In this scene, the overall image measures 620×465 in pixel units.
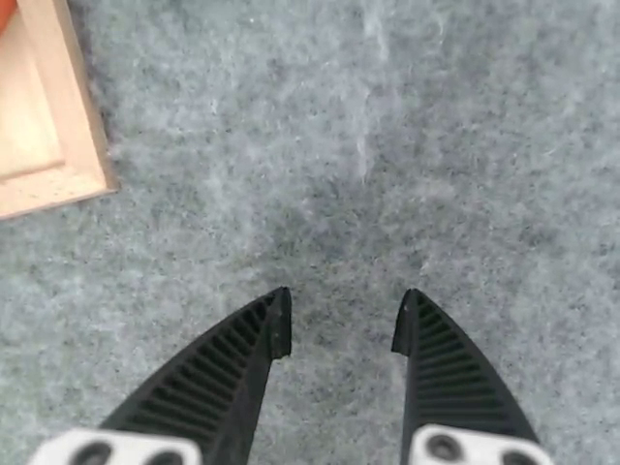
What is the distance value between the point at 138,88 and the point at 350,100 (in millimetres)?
63

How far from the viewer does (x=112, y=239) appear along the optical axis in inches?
5.26

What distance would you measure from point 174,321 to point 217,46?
84mm

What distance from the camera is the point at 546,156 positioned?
0.449 feet

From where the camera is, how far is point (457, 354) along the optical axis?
101 millimetres

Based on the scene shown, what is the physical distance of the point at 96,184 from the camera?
0.125m

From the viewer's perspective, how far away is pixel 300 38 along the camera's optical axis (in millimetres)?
131

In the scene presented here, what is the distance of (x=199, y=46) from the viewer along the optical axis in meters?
0.130

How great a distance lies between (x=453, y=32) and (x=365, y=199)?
0.057 metres

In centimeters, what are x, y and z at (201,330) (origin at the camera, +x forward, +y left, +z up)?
(13.6, 3.7, -3.0)

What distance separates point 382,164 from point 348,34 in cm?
4.0

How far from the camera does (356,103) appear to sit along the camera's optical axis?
13.3 centimetres

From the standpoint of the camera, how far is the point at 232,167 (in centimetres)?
13.3

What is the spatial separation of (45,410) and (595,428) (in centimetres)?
17.6

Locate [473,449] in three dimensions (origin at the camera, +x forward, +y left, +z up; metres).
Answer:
(0.073, -0.025, -0.036)

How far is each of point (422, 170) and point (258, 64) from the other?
59 millimetres

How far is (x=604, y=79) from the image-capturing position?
0.136m

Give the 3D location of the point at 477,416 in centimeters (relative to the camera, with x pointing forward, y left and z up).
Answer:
(8.3, -3.0, -3.5)
